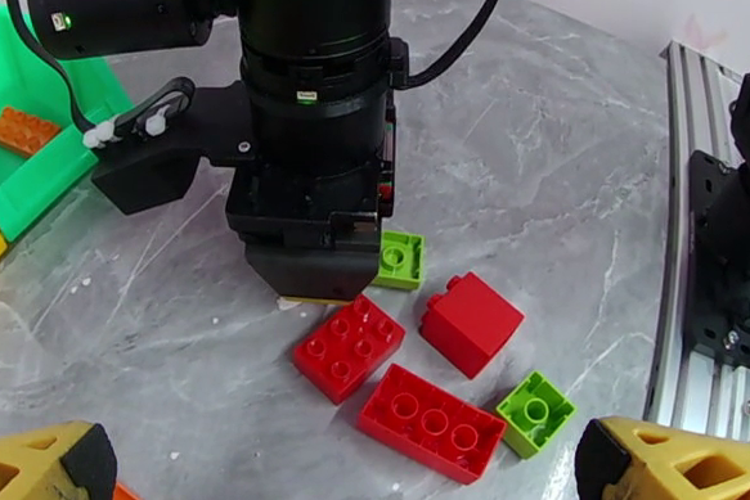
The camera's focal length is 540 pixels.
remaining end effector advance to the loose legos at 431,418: 102 mm
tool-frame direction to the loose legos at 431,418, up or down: down
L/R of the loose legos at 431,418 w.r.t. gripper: right
